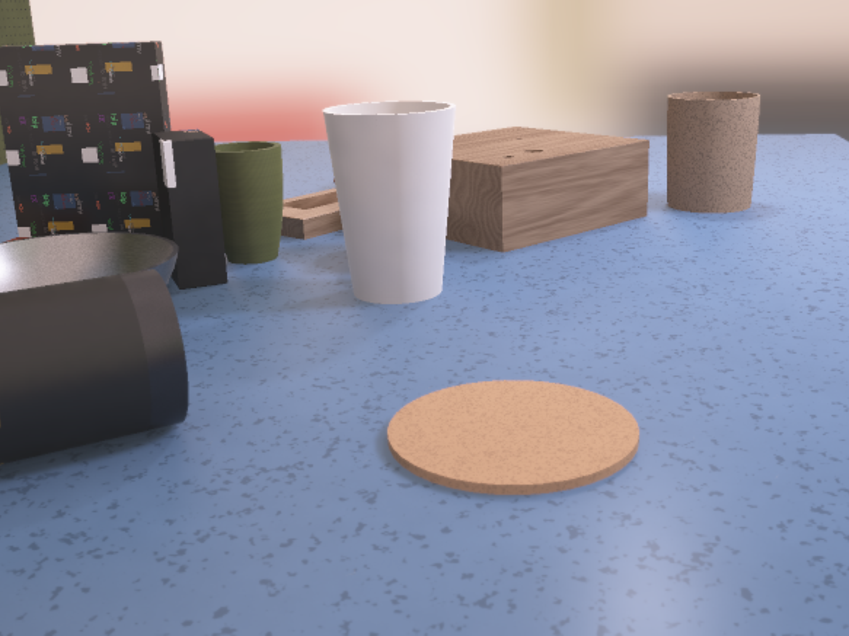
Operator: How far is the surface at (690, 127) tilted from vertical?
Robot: 1°
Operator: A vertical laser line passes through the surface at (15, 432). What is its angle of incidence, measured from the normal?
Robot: 69°
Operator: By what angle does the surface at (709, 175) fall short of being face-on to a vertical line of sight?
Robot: 88°
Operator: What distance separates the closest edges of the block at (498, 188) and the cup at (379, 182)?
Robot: 79 millimeters
